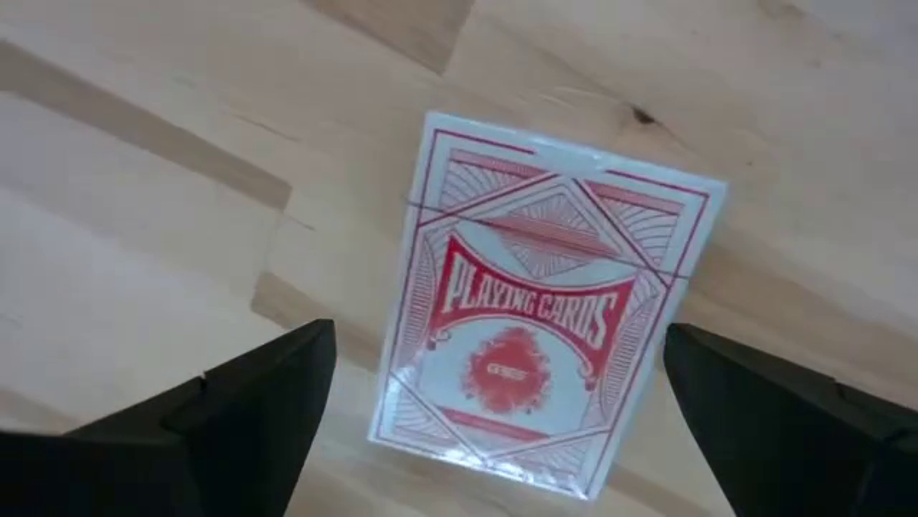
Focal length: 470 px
The depth of the white-and-red playing-card box @ <560, 229> is 10 cm.
The lateral correction needed for the white-and-red playing-card box @ <560, 229> is to the right.
To point straight at the white-and-red playing-card box @ <560, 229>, the robot's hand shifts in its camera picture up.
